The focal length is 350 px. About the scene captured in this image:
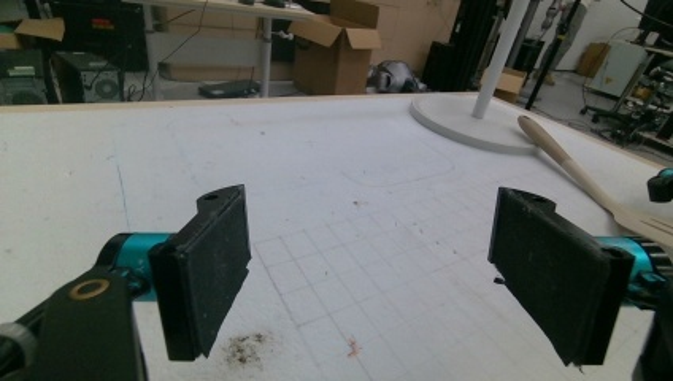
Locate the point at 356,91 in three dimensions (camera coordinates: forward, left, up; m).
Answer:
(2.485, -0.141, 0.716)

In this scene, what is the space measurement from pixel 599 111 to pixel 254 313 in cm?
389.3

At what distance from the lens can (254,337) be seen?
7.11 inches

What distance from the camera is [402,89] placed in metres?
2.603

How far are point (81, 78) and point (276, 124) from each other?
1367 mm

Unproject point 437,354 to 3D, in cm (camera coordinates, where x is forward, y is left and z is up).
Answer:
(18.8, -5.5, -9.0)

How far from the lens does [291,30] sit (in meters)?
2.423

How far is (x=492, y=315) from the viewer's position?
0.217m

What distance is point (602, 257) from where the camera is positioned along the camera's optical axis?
6.3 centimetres

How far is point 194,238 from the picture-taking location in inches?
2.79

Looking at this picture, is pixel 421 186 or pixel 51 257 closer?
pixel 51 257

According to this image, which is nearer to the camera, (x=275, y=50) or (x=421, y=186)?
(x=421, y=186)

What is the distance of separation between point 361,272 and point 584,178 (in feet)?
1.066

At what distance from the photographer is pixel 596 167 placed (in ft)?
1.524

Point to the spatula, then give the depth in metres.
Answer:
(572,167), 0.414 metres

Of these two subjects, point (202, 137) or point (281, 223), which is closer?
point (281, 223)

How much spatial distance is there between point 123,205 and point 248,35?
219.0 cm

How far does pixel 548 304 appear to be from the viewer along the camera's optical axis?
3.07 inches
